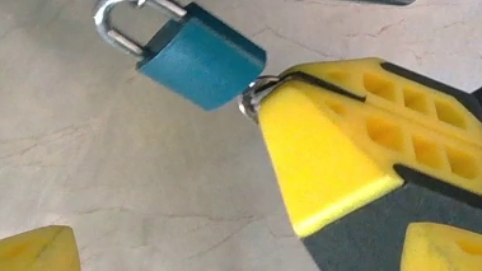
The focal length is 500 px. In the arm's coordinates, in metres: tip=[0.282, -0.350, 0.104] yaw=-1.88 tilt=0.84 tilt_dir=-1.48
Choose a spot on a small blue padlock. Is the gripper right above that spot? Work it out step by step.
Small blue padlock: at (196, 55)
Going straight down, the gripper lands at: (39, 150)
Gap right in the image ~ 0.017 m
Gap up in the image ~ 0.033 m
Image right, in the arm's axes = (cos(yaw), sin(yaw)) = (cos(-1.88), sin(-1.88)) = (-0.304, -0.953)
Image up, in the arm's axes = (-sin(yaw), cos(yaw)) = (0.953, -0.304)
Move = gap right * image right + gap up * image up = 0.017 * (-0.304, -0.953) + 0.033 * (0.953, -0.304) = (0.026, -0.026) m
Target = tip + move = (0.282, -0.350) + (0.026, -0.026) = (0.308, -0.376) m
Length of the move = sqrt(0.026**2 + (-0.026)**2) = 0.037 m
Lined up (within 0.02 m)? 0.037 >= 0.02, so no
